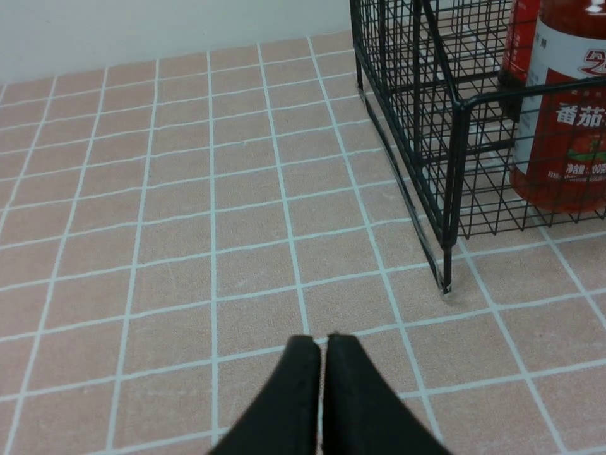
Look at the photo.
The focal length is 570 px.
**closer to camera: pixel (271, 100) or pixel (406, 412)?**
pixel (406, 412)

**Could you tell me how far apart pixel (91, 82) and pixel (271, 100) really are? Report lengths in mm. Roughly is fine.**
178mm

**Can you tell how much farther the camera is from pixel (172, 121) than from pixel (164, 433)? Report lengths in mm. Roughly is fine.**
207mm

**Compute the depth of pixel (91, 82) in camera coordinates. Report lengths in mm. Roughly is fine.**
526mm

**Tell me the distance from the viewpoint to pixel (427, 325). Report lengths in mm. Roughly is fine.**
285mm

**From pixel (172, 121), how far is pixel (367, 324)? Report lengths in mm. Roughly is fine.**
260mm

